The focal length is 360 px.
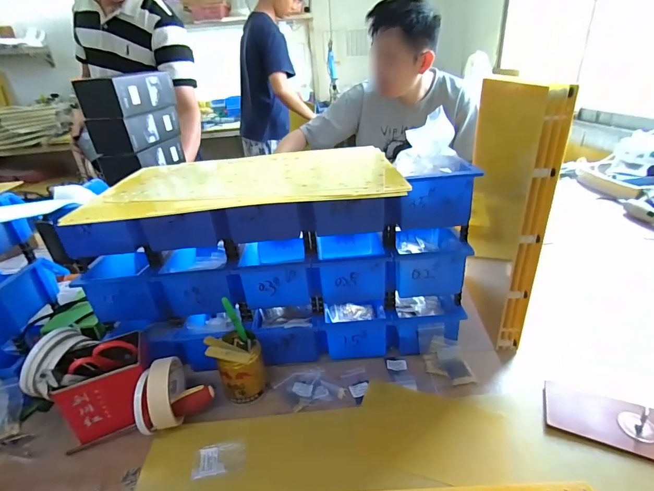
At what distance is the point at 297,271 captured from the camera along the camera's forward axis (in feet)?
1.680

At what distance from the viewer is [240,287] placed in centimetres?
52.3

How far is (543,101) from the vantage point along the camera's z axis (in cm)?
42.1

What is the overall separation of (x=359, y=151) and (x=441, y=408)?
15.75 inches

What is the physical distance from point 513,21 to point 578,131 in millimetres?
945

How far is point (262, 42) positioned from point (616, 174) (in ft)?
5.068

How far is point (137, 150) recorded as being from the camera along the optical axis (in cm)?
77.0

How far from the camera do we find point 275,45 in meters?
1.733

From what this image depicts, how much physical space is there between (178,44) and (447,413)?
1294mm

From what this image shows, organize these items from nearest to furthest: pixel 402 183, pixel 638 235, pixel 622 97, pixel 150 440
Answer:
pixel 402 183, pixel 150 440, pixel 638 235, pixel 622 97

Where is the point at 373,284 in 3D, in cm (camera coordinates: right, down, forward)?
(6.9, 5.7, 52.9)

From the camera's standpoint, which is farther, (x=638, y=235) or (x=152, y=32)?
(x=152, y=32)

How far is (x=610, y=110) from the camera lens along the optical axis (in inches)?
58.74

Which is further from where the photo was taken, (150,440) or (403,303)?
(403,303)

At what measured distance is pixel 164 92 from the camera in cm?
81.8

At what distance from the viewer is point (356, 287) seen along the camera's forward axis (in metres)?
0.528

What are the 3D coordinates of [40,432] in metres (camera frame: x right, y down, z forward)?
(-0.420, 0.273, 0.527)

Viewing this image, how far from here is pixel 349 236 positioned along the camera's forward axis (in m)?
0.652

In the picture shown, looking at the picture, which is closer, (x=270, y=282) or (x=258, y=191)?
(x=258, y=191)

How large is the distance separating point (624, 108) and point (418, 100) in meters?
0.937

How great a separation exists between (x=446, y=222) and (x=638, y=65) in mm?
1474

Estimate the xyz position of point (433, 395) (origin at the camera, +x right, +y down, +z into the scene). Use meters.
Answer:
(0.152, 0.214, 0.515)

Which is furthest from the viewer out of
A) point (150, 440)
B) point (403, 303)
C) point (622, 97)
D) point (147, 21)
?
point (622, 97)
